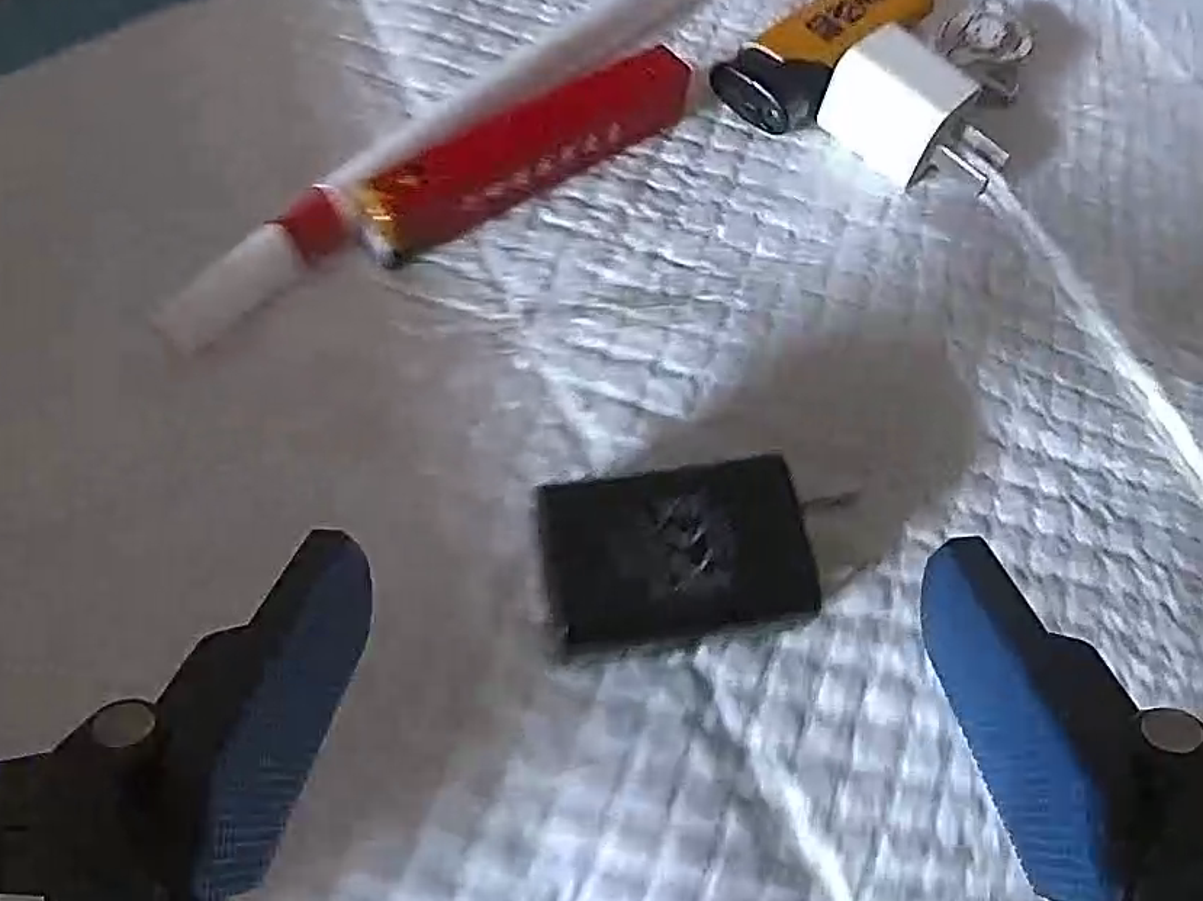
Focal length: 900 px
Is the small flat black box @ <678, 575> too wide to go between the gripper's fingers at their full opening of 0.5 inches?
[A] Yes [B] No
A
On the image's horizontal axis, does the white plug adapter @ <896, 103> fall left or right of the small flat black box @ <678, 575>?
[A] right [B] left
A
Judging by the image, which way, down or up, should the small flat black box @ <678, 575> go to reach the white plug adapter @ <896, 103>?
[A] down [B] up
B
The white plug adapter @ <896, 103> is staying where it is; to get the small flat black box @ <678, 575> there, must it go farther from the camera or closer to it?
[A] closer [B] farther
B
